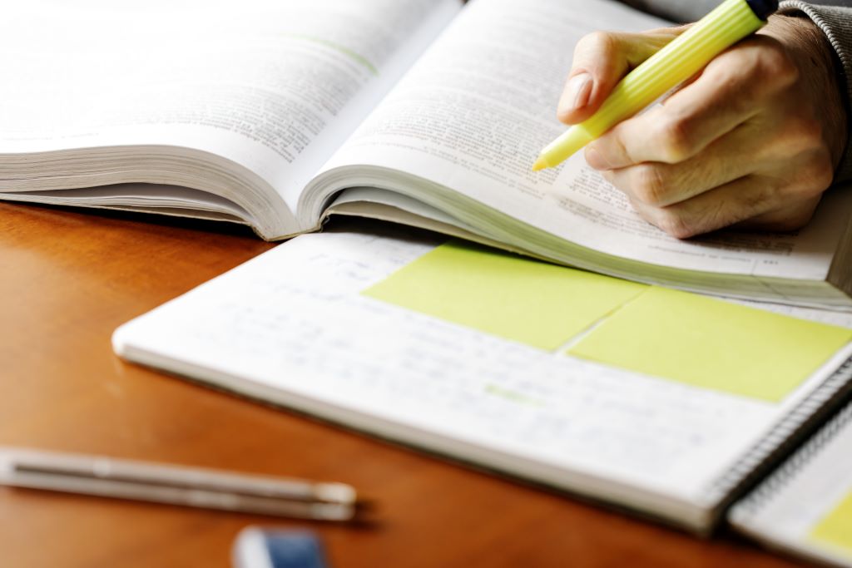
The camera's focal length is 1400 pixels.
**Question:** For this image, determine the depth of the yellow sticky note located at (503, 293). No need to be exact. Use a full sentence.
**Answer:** Judging by eye, the yellow sticky note located at (503, 293) is 44 centimetres from the camera.

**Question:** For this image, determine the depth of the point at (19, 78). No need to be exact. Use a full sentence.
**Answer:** Judging by eye, the point at (19, 78) is 57 centimetres from the camera.

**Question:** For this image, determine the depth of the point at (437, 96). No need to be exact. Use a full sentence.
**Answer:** Judging by eye, the point at (437, 96) is 51 centimetres from the camera.

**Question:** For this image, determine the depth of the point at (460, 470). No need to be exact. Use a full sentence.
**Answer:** Judging by eye, the point at (460, 470) is 37 centimetres from the camera.

